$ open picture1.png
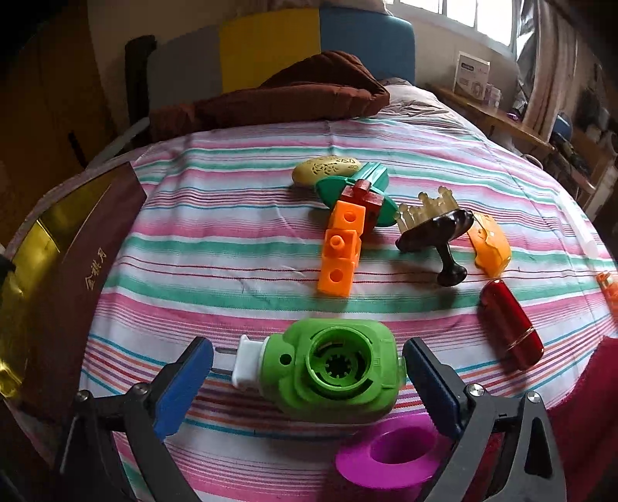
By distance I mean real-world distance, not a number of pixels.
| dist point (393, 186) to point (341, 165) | 6.4 centimetres. |
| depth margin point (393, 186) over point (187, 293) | 8.3 centimetres. |
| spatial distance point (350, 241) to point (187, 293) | 11.7 centimetres. |
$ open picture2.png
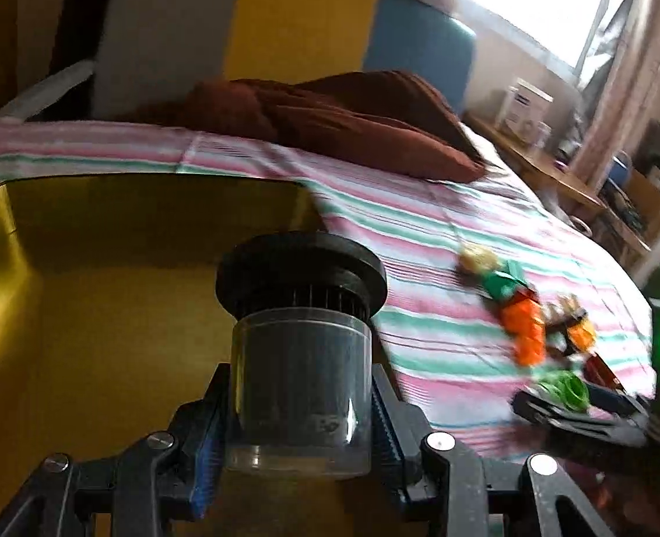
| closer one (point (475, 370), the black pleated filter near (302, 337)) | The black pleated filter near (302, 337). |
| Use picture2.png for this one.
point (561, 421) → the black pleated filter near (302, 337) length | 18.7 centimetres. |
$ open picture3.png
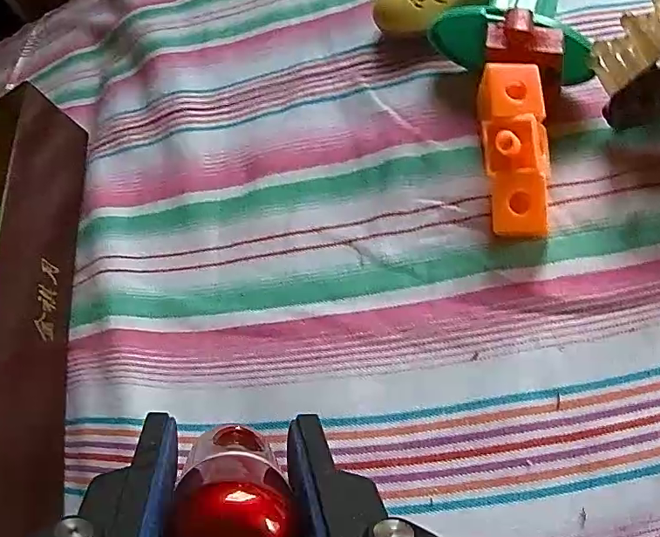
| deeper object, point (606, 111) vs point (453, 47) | Point (453, 47). |
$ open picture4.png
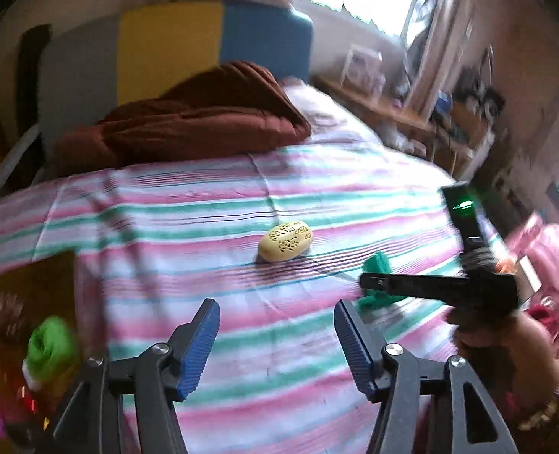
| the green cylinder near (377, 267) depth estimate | 24.7 centimetres. |
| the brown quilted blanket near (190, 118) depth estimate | 35.6 centimetres. |
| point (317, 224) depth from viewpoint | 32.2 centimetres. |
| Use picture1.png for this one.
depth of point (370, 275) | 16.5 centimetres. |
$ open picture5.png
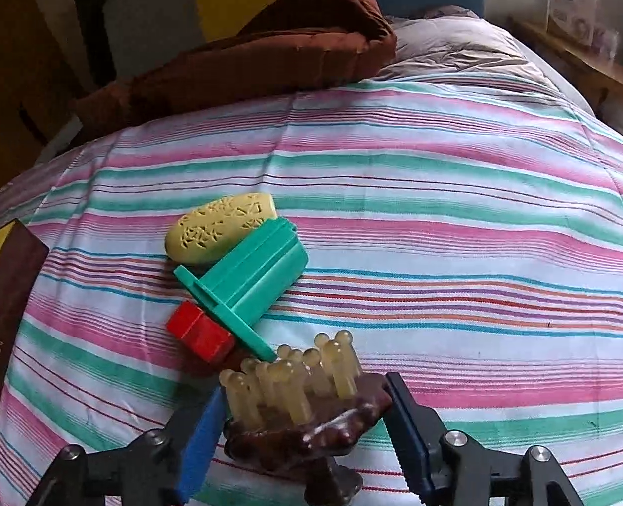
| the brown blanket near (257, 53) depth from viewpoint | 26.8 centimetres. |
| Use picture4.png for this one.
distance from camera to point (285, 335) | 20.6 centimetres. |
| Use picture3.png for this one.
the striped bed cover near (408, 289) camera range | 19.2 centimetres. |
